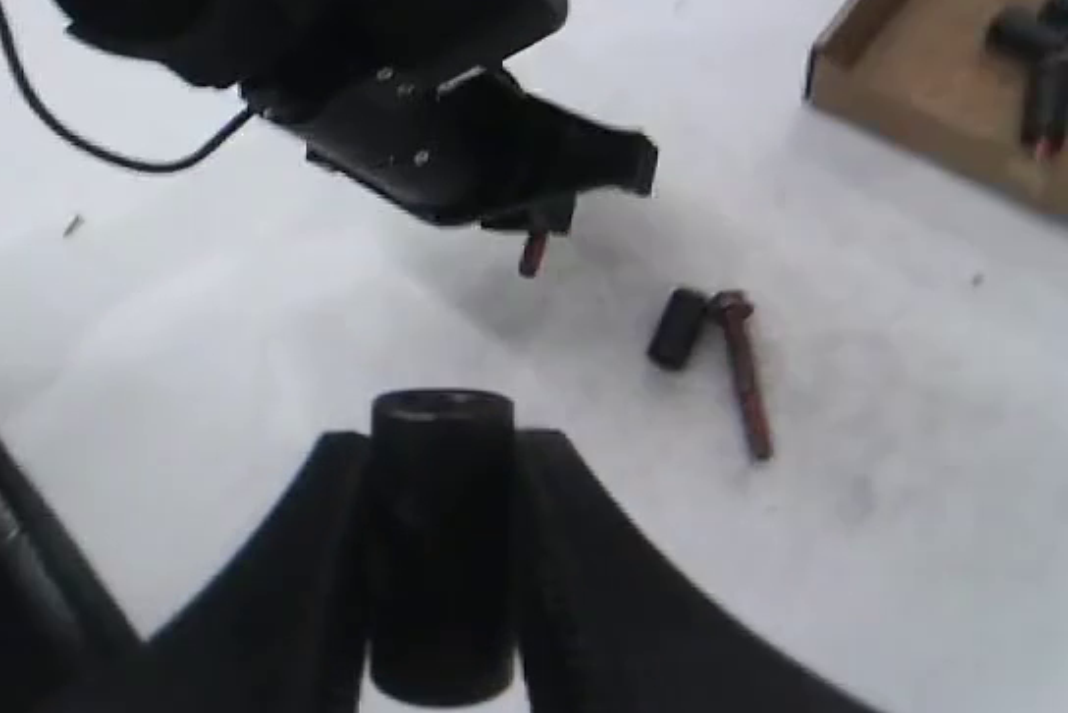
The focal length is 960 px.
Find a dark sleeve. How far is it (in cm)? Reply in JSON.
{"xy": [442, 560], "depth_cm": 10.7}
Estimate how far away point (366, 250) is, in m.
0.512
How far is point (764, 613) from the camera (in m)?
0.385
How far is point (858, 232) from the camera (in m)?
0.465
